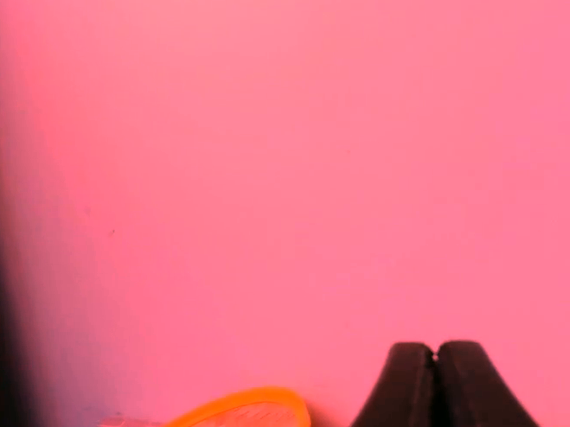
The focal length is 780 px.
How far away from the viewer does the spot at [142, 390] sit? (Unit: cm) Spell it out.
One hundred six centimetres
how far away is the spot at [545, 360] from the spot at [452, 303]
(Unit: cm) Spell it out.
Ten centimetres
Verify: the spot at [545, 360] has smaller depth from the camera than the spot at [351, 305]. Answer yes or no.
Yes
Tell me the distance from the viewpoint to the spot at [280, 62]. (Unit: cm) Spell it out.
Seventy-nine centimetres
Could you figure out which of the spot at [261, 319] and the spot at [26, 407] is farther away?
The spot at [26, 407]
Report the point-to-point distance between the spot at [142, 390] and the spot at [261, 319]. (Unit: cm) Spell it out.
Twenty-four centimetres
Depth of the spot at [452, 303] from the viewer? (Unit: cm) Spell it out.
Seventy-four centimetres
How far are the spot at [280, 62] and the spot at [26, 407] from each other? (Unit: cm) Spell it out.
Seventy-three centimetres
